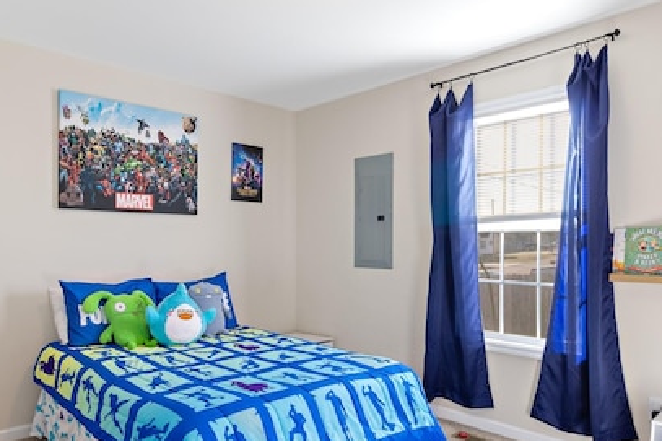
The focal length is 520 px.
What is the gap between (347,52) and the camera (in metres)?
3.50

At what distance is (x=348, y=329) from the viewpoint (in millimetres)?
4241

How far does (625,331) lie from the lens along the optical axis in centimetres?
286

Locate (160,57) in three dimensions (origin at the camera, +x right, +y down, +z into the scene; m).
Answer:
(-1.15, -1.08, 3.50)

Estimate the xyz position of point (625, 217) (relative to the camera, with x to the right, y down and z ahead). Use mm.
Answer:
(1559, -7, 2887)

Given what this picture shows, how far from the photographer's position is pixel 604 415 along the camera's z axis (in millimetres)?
2800

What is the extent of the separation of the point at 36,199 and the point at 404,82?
106 inches

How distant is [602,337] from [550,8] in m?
1.77

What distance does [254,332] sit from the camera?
344cm

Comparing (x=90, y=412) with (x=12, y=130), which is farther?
(x=12, y=130)

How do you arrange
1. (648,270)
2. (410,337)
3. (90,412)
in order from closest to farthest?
(90,412), (648,270), (410,337)

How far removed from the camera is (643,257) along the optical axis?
2736 millimetres

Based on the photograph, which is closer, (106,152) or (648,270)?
(648,270)

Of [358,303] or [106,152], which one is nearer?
[106,152]

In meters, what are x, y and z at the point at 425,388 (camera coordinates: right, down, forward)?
(0.65, 1.18, 3.60)

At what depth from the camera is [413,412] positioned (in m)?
2.42

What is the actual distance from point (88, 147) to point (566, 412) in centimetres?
339

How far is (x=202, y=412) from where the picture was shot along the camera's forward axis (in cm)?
183

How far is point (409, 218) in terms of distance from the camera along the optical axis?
3.88m

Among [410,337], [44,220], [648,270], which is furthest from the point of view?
[410,337]

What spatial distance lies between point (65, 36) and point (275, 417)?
2609mm

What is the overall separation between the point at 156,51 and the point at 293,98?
1.36 m

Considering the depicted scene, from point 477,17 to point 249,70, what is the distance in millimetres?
1589
